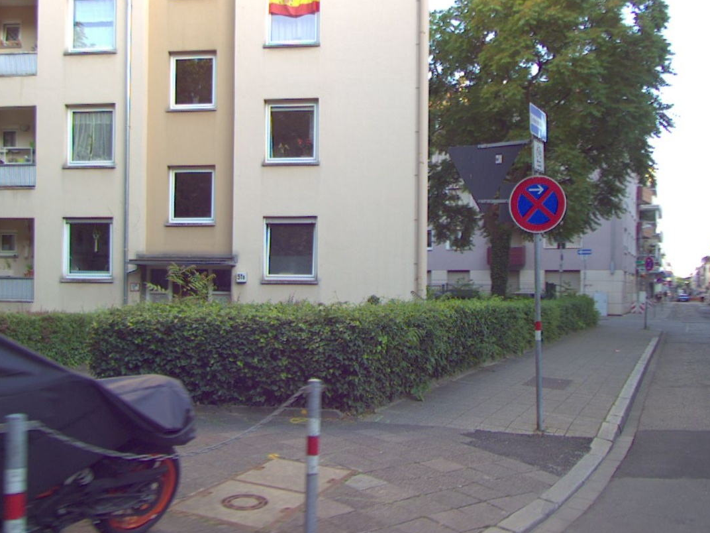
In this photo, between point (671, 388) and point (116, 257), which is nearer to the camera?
point (671, 388)

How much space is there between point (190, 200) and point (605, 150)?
15.0 metres

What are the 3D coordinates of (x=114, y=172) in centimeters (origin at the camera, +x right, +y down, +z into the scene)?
(-604, -227, 1600)

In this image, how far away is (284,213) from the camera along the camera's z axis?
15.9 metres

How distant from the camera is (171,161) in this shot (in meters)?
16.3

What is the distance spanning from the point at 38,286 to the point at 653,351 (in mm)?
15867

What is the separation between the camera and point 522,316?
646 inches

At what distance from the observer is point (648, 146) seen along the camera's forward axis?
25.1 m

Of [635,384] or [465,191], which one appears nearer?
[465,191]

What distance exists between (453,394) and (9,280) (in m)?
12.5

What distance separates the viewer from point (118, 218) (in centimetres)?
1599

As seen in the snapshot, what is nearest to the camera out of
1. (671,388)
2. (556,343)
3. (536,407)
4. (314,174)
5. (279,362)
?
(279,362)

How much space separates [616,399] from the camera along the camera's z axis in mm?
9492

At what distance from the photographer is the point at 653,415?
8523 millimetres

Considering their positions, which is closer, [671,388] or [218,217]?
[671,388]

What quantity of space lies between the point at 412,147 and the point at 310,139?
2.46m

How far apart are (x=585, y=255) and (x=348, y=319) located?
38.1 meters

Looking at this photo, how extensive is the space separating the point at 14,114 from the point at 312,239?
915 centimetres

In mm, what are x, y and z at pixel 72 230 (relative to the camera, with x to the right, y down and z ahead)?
(-7940, -986, 17793)

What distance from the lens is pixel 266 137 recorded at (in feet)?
53.2

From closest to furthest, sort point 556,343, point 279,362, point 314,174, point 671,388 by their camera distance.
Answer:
point 279,362
point 671,388
point 314,174
point 556,343

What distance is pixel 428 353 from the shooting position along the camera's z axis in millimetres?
9578

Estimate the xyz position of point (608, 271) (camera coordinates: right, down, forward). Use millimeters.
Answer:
(15746, 324, 42038)
